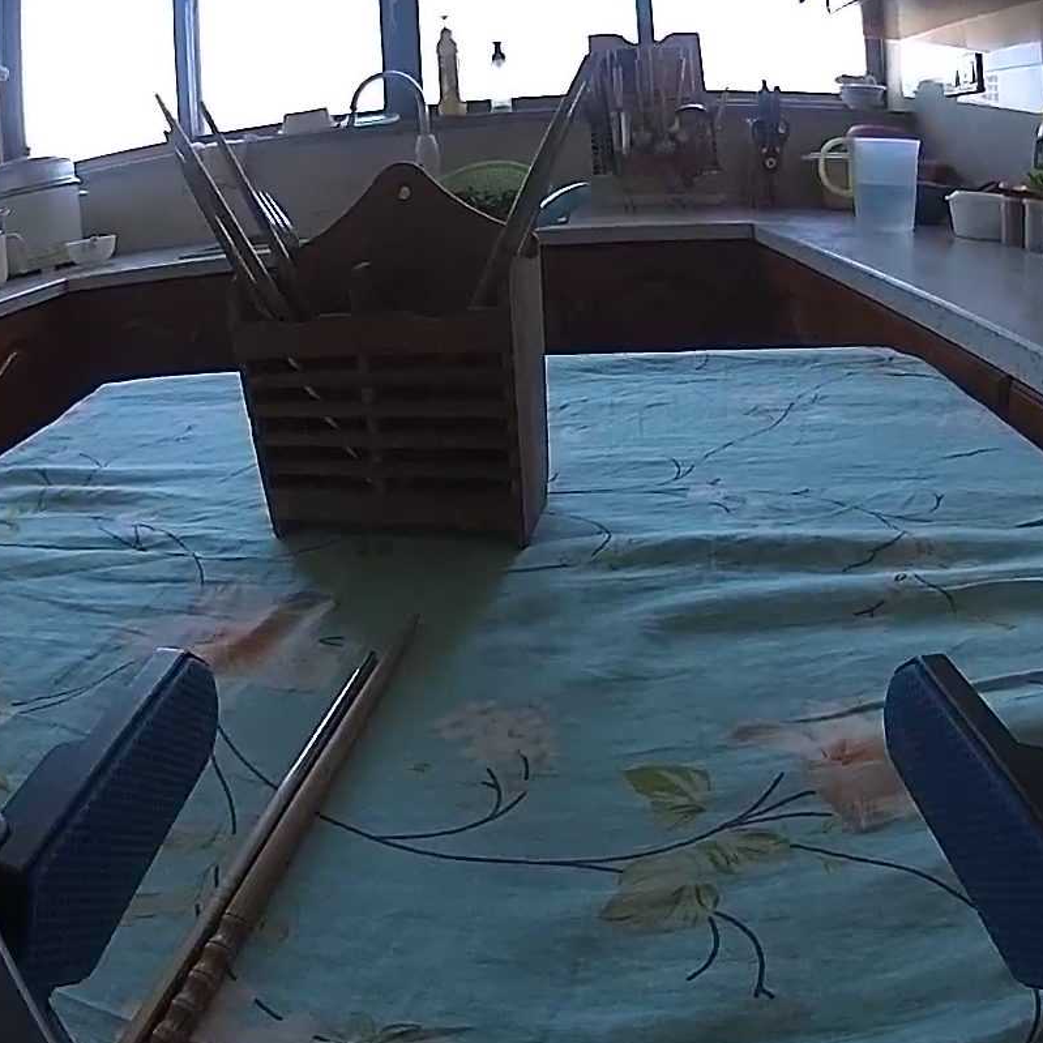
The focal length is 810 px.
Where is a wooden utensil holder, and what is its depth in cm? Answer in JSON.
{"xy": [401, 407], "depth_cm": 35.2}
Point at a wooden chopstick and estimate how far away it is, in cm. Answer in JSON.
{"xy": [176, 1003], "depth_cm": 13.4}
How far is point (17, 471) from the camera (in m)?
0.478
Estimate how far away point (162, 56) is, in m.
1.785
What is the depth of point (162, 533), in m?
0.384
